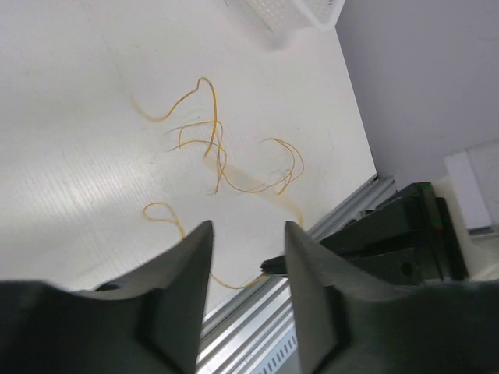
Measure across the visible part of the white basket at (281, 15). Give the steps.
Actual span: about 13.5 cm
Opposite edges: (260, 15), (338, 15)
Apparent span = 338 - 260 = 78 px
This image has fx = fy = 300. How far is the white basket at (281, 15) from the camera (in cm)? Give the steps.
Depth = focal length * actual span / apparent span = 300 * 13.5 / 78 = 51.9 cm
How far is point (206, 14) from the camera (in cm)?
45.9
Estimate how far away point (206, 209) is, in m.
0.442
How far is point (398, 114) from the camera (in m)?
0.719
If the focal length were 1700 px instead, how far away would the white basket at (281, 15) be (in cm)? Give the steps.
Depth = focal length * actual span / apparent span = 1700 * 13.5 / 78 = 294.2 cm
